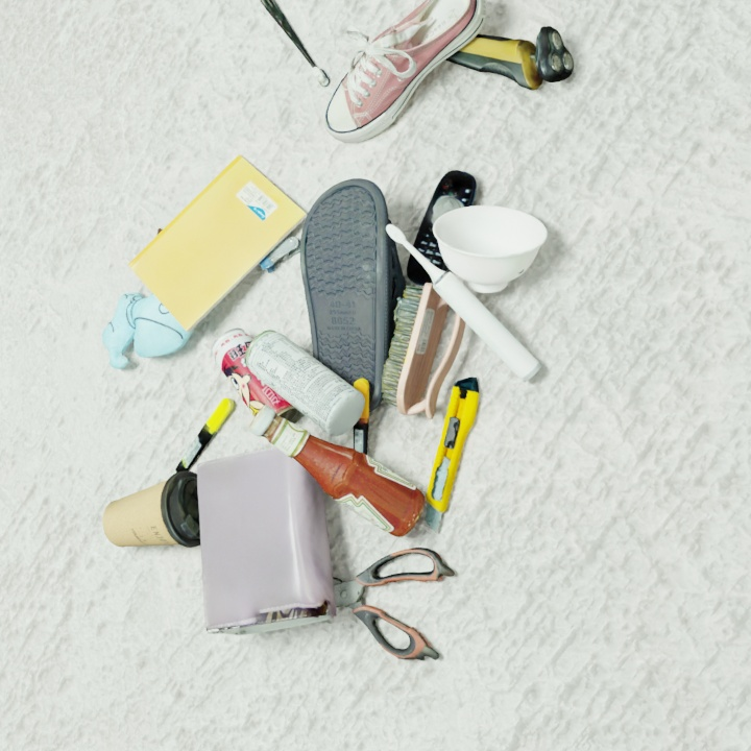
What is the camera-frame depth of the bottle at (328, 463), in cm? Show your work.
Edges: (253, 417), (418, 519)
Physical size across the line of sight ≈ 21.0 cm
Size in the image = √((418 − 253)² + (519 − 417)²) = 194 px
Focal length ≈ 960 px
Distance = focal length × physical size / size in the image = 960 × 21.0 / 194 = 103.9 cm
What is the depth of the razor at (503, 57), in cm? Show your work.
Edges: (448, 60), (565, 46)
Physical size across the line of sight ≈ 13.1 cm
Size in the image = √((565 − 448)² + (60 − 46)²) = 118 px
Distance = focal length × physical size / size in the image = 960 × 13.1 / 118 = 106.6 cm
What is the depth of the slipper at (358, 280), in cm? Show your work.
Edges: (343, 181), (374, 410)
Physical size across the line of sight ≈ 26.5 cm
Size in the image = √((374 − 343)² + (410 − 181)²) = 231 px
Distance = focal length × physical size / size in the image = 960 × 26.5 / 231 = 110.1 cm
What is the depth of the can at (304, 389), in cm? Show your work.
Edges: (251, 340), (355, 423)
Physical size across the line of sight ≈ 15.0 cm
Size in the image = √((355 − 251)² + (423 − 340)²) = 133 px
Distance = focal length × physical size / size in the image = 960 × 15.0 / 133 = 108.3 cm
